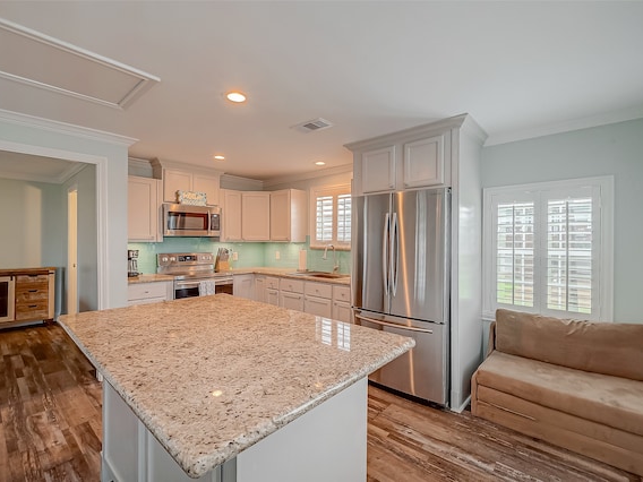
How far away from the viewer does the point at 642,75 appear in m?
1.93

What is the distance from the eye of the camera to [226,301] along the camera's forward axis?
227 centimetres

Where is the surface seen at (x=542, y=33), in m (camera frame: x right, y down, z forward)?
(1.11, -1.04, 1.56)

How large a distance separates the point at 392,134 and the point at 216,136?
5.64 feet

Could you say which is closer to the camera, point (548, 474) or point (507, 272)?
point (548, 474)

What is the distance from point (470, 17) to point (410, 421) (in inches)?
107

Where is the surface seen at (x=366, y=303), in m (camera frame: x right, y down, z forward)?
(0.45, 0.63, 3.18)

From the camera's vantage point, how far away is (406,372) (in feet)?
9.46

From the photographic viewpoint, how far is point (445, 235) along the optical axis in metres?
2.69

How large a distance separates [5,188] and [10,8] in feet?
17.5

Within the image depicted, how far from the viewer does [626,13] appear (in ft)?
4.63

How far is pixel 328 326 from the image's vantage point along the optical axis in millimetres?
1655

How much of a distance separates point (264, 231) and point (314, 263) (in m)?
0.98

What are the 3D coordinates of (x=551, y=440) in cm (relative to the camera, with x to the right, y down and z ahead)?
(162, 140, 217)

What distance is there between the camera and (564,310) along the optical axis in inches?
108

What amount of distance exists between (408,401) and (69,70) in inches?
139

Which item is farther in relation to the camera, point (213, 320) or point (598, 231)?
point (598, 231)

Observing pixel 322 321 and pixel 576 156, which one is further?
pixel 576 156

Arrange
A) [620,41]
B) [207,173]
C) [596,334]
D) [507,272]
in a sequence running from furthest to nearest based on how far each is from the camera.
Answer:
1. [207,173]
2. [507,272]
3. [596,334]
4. [620,41]

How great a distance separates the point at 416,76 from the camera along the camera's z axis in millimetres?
1987

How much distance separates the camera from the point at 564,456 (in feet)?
6.79

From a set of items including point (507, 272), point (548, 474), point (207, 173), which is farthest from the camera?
point (207, 173)

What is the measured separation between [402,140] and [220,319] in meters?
2.25
